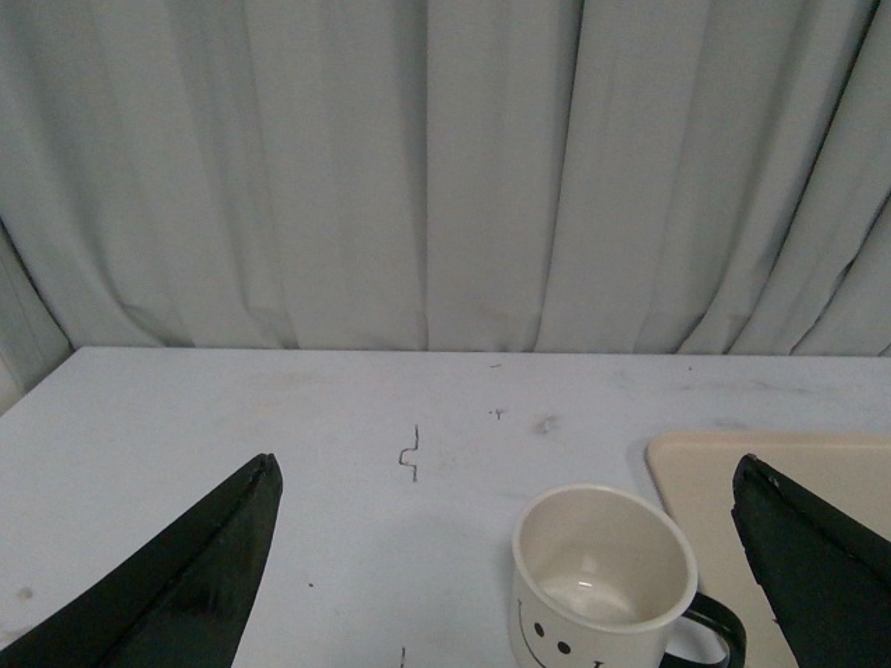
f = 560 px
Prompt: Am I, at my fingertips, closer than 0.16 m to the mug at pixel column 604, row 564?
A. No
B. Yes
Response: A.

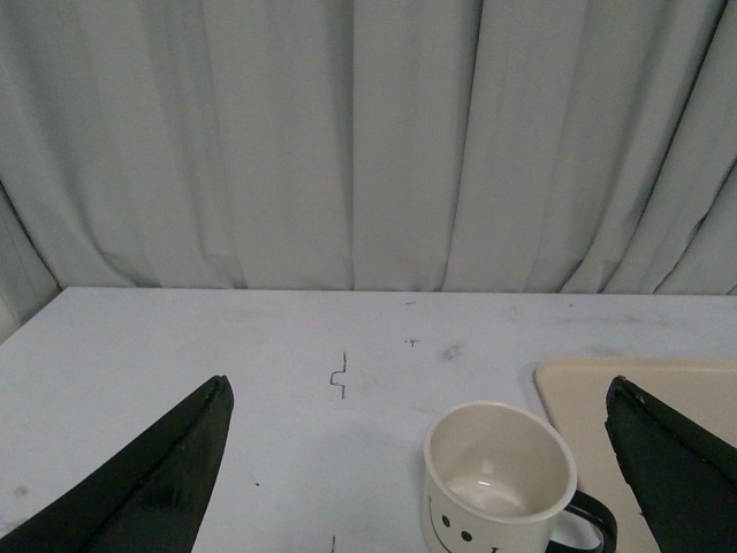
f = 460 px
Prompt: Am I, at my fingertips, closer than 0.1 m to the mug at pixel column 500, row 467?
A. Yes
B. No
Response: B.

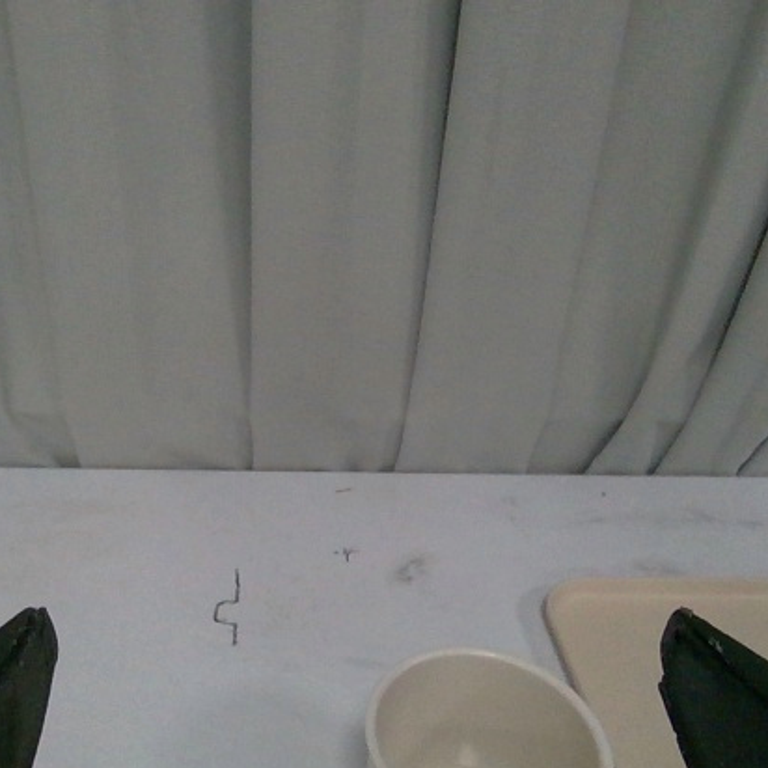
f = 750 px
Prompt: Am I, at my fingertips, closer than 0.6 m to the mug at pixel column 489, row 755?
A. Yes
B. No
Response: A.

